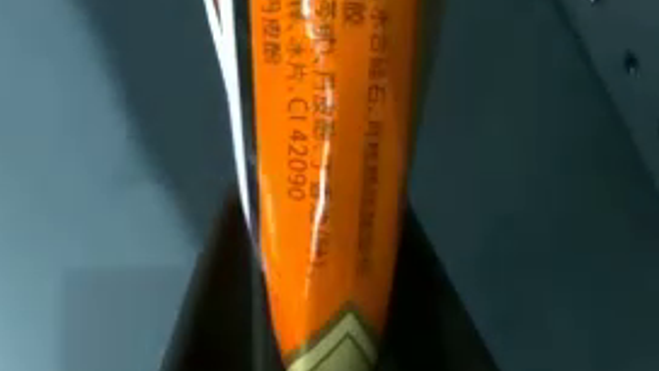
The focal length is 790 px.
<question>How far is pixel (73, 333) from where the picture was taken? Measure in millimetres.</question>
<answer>Roughly 203 millimetres.</answer>
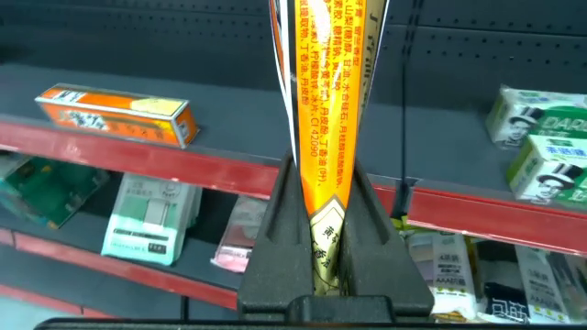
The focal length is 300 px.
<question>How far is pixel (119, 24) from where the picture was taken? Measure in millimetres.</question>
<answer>Roughly 623 millimetres.</answer>
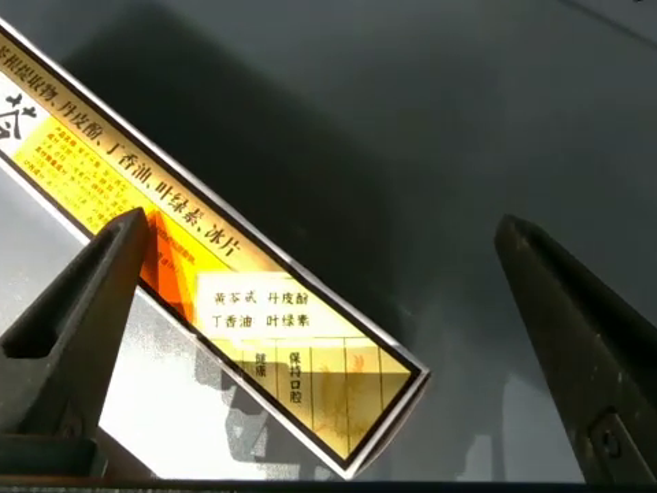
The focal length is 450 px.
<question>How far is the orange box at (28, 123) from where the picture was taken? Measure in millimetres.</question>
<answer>Roughly 132 millimetres.</answer>
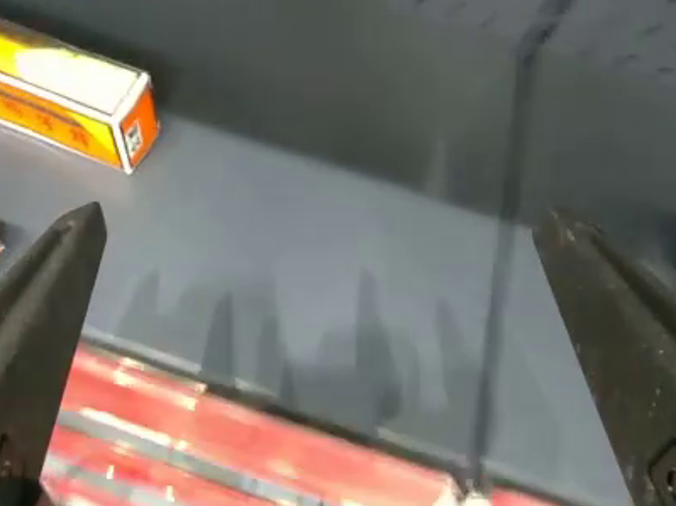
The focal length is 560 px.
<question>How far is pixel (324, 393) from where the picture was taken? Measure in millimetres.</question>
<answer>Roughly 258 millimetres.</answer>
